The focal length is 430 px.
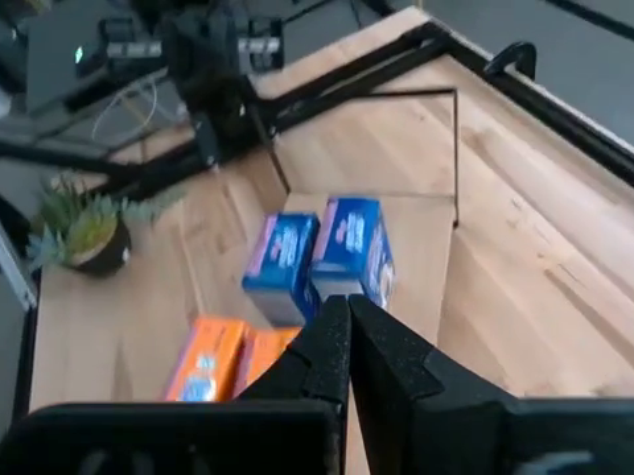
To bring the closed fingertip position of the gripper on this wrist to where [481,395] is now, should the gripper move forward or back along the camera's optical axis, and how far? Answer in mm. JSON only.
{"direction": "back", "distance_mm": 50}

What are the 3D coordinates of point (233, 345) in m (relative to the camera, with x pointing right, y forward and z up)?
(-0.055, 0.280, -0.070)

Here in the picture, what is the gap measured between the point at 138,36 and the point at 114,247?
0.281 m

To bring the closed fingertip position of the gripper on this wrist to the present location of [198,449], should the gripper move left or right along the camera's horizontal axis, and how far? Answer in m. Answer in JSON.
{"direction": "left", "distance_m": 0.019}

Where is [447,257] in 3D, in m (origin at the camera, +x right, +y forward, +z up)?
(0.128, 0.423, -0.020)

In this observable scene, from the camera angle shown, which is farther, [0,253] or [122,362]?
[0,253]

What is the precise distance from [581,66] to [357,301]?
2.266 m

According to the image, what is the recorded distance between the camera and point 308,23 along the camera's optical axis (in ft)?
9.360

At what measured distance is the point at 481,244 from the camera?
1.548 ft

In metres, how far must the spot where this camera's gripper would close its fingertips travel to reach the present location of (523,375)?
0.340

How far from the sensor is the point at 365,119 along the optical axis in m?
0.658

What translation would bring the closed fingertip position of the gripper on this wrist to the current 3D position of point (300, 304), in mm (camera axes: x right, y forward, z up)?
(-22, 217, -32)

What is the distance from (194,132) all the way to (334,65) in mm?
276

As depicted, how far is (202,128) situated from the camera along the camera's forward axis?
2.310ft

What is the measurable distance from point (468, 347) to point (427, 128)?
0.328 m

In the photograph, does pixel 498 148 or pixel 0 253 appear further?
pixel 0 253

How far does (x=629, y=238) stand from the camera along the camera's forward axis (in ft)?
1.415

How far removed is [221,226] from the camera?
600 millimetres

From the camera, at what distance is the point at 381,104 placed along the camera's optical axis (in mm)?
668

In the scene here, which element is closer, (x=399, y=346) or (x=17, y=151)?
(x=399, y=346)

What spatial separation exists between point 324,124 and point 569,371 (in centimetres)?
47.2

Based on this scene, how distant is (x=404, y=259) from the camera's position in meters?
0.435

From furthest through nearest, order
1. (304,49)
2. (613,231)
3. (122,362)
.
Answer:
(304,49) → (122,362) → (613,231)

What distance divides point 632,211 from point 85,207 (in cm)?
66.2

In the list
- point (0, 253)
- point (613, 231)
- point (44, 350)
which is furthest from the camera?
point (0, 253)

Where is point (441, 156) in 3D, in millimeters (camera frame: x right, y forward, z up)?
(165, 567, 107)

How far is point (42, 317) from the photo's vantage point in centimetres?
58.7
